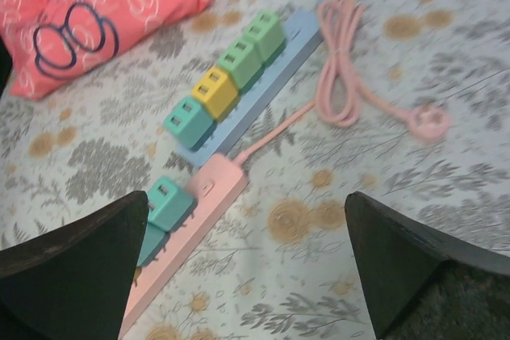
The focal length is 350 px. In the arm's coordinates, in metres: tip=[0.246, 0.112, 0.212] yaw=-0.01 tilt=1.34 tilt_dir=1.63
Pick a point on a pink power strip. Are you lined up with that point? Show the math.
Pink power strip: pixel (217, 185)
Going straight down, the gripper lands at: (307, 271)
Offset right in the image ≈ -0.081 m
Offset up in the image ≈ 0.083 m
Image right, in the arm's axes = (cos(yaw), sin(yaw)) = (cos(-0.01), sin(-0.01)) = (1.000, -0.010)
Image up, in the arm's axes = (-sin(yaw), cos(yaw)) = (0.010, 1.000)
Move = offset right × image right + offset up × image up = -0.081 × (1.000, -0.010) + 0.083 × (0.010, 1.000) = (-0.080, 0.084) m
Goal = tip + move = (0.246, 0.112) + (-0.080, 0.084) = (0.166, 0.196) m
Distance to move = √((-0.080)² + 0.084²) = 0.116 m
Lined up (within 0.02 m)? 0.116 ≥ 0.02, so no
